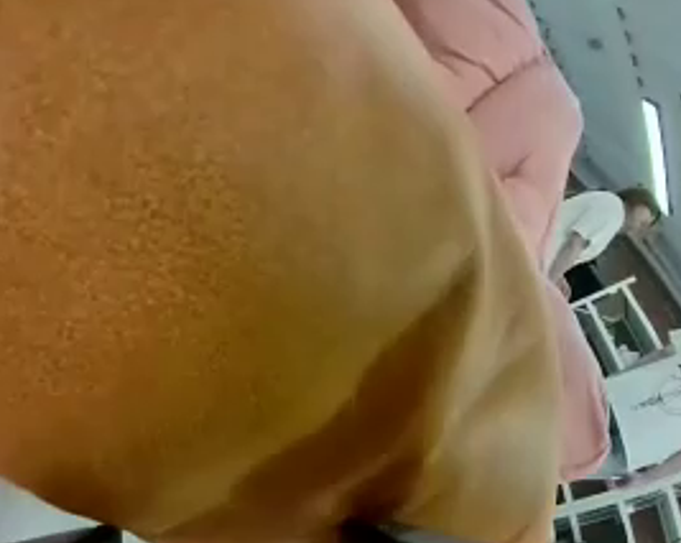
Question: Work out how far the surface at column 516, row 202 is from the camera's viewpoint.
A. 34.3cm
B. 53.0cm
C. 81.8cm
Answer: B

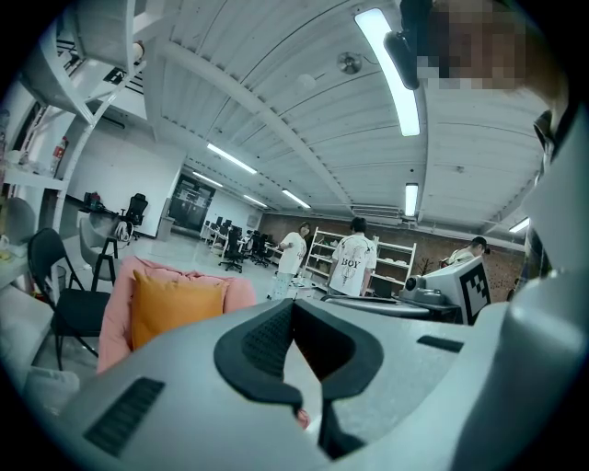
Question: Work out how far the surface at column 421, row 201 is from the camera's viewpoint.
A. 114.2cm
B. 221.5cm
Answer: B

